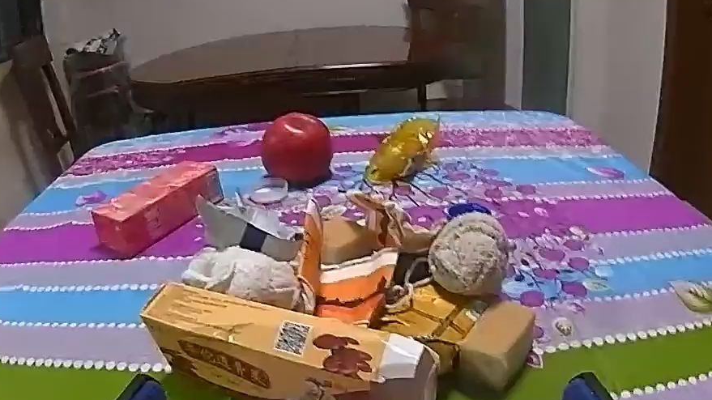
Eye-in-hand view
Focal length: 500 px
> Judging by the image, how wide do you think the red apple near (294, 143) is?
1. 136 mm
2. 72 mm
2
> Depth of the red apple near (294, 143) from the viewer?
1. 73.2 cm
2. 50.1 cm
2
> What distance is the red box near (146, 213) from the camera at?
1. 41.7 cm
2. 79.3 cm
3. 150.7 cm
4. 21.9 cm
1
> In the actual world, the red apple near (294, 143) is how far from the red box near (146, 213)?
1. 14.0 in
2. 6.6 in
2
